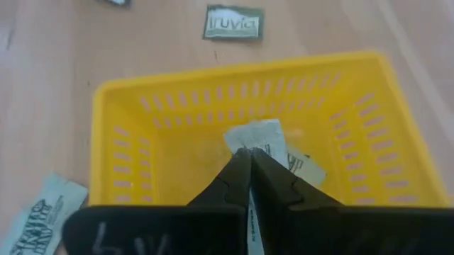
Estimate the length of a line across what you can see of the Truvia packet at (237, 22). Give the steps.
Physical span: about 5.0 cm
Edge pixels: (205, 22), (263, 23)
Apparent span = sqrt((263 - 205)^2 + (23 - 22)^2) = 58 px
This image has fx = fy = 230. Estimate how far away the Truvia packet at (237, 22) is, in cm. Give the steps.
Distance = focal length * physical span / apparent span = 230 * 5.0 / 58 = 19.8 cm
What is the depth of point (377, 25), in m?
0.202
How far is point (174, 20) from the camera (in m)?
0.198
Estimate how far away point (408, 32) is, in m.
0.199
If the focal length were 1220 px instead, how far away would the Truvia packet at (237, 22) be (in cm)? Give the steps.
Distance = focal length * physical span / apparent span = 1220 * 5.0 / 58 = 105.2 cm
